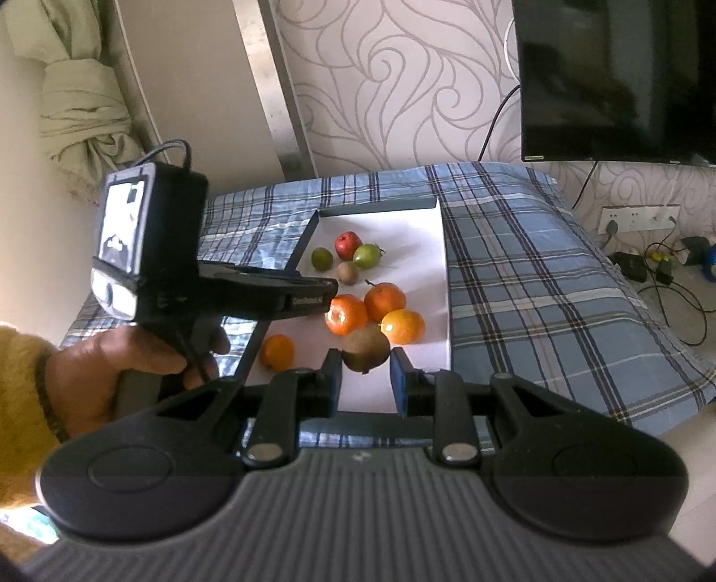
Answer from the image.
1. is the spot at [156, 250] nearer to camera compared to the spot at [437, 182]
Answer yes or no.
yes
2. What is the depth separation between the spot at [587, 286] and the spot at [548, 141], the farther of the two in centimeters?
25.6 centimeters
3. Quick one: depth of the spot at [517, 392] in centimeters?
7.8 centimeters
4. how far away is the spot at [517, 392] from the spot at [548, 141]
[centimeters]
66.1 centimeters
5. What's the z-distance of the spot at [583, 438] from the camera in centimeters?
5.1 centimeters
